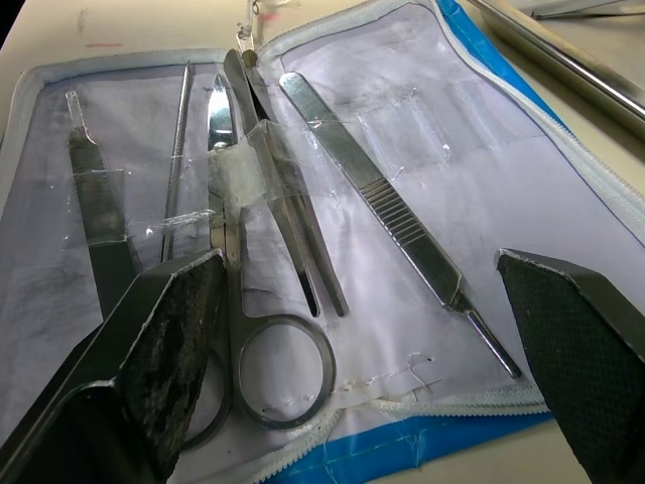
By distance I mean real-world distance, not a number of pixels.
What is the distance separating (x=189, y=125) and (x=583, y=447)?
0.136 meters

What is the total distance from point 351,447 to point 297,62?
140 millimetres

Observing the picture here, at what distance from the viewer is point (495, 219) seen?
11.0 cm

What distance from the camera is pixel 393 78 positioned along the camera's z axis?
0.147 metres

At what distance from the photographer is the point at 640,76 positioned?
0.154m

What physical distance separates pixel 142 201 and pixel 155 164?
1.3 centimetres

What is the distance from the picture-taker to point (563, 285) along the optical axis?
0.238ft

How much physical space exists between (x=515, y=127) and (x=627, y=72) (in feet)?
0.236

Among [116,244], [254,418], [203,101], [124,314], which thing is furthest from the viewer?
[203,101]

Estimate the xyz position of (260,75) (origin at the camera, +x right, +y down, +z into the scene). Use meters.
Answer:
(-0.024, -0.065, 0.155)

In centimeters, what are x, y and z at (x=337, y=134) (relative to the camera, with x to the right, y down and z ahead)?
(0.5, -3.5, 13.0)

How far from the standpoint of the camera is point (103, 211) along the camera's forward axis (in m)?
0.112

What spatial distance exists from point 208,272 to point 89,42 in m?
0.160

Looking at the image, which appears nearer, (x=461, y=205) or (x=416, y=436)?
(x=416, y=436)

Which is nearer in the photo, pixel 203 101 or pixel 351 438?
pixel 351 438

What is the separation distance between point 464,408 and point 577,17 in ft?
0.663

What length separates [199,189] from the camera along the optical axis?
4.65 inches

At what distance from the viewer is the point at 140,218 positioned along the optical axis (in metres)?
0.112

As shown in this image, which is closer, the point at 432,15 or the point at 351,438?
the point at 351,438

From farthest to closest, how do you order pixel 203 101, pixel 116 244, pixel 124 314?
pixel 203 101 > pixel 116 244 > pixel 124 314

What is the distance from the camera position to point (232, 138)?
0.128 metres

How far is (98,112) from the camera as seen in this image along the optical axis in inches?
5.41

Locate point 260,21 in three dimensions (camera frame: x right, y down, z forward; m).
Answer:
(-0.030, -0.106, 0.189)
